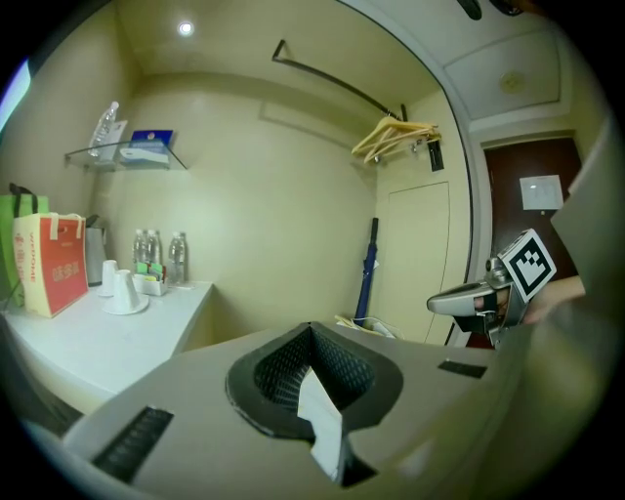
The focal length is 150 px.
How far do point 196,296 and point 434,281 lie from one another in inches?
39.68

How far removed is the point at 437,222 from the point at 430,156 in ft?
1.113

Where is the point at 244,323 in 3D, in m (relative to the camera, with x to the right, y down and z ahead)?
(-0.334, 0.374, 0.649)

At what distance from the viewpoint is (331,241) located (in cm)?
81.2

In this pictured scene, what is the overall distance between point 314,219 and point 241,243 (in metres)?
0.380

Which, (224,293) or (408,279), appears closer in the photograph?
(224,293)

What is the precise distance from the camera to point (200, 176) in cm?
51.9

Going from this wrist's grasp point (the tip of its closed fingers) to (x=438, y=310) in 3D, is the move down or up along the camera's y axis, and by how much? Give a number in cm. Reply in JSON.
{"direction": "down", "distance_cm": 3.6}

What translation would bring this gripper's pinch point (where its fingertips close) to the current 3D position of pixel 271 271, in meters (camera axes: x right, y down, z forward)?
(-0.199, 0.059, 0.579)

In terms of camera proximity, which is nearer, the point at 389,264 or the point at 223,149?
the point at 223,149

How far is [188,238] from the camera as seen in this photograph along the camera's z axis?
1.724 feet

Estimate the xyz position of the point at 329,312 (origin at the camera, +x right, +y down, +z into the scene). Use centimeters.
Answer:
(10.7, 39.1, 84.8)

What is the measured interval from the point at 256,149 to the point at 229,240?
450mm

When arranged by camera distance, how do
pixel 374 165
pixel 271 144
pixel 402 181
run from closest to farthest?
pixel 271 144 < pixel 402 181 < pixel 374 165

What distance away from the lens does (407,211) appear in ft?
2.407

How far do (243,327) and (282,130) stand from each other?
3.393ft

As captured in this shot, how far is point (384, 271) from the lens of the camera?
0.868 meters

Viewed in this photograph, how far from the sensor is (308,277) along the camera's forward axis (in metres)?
0.770

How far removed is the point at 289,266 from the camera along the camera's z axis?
2.372 ft

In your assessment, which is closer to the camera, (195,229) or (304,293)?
(195,229)

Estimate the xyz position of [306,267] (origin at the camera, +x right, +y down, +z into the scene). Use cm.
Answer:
(-3.0, 9.7, 76.0)

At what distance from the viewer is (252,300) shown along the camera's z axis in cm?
66.0

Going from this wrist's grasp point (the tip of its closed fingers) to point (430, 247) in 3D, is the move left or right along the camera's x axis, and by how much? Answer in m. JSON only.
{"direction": "right", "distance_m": 0.575}

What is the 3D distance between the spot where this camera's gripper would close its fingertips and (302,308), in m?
0.717

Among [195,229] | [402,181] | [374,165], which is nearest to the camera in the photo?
[195,229]

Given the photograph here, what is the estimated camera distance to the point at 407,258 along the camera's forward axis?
727 mm

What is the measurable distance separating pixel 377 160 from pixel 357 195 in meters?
0.241
